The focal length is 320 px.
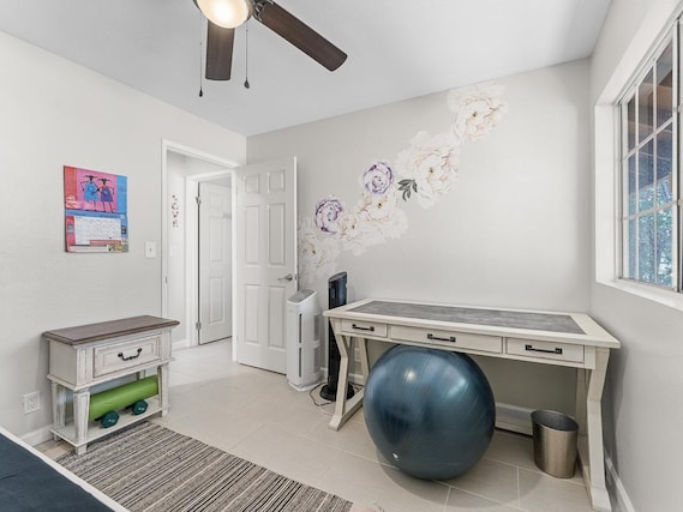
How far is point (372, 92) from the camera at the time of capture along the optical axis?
243cm

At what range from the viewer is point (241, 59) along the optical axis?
6.66 feet

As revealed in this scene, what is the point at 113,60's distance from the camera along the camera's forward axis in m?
2.09

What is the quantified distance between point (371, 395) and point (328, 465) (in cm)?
52

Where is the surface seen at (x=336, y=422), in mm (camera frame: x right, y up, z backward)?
(-25, -1110, -2102)

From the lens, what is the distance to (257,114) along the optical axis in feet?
9.34

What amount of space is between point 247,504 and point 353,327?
1029mm

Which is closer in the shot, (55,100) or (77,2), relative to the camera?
(77,2)

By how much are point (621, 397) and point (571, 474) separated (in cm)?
53

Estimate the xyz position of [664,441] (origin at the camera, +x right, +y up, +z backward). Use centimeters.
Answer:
(109, -63, -102)

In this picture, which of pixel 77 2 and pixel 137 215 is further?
pixel 137 215

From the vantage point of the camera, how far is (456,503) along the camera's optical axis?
1.46m

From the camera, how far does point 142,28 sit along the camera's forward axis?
178cm

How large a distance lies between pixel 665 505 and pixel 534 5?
84.1 inches

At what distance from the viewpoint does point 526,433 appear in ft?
6.64

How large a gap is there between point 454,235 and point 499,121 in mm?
839

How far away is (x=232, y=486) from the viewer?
5.27 feet

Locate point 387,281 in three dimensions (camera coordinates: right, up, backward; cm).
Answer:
(39, -21, -261)

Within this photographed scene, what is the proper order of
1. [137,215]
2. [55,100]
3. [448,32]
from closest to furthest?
1. [448,32]
2. [55,100]
3. [137,215]

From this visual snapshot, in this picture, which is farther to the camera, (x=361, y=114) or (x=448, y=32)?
(x=361, y=114)

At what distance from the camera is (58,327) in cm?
207

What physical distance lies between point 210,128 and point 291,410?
260 cm

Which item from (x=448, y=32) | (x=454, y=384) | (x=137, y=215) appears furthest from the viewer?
(x=137, y=215)
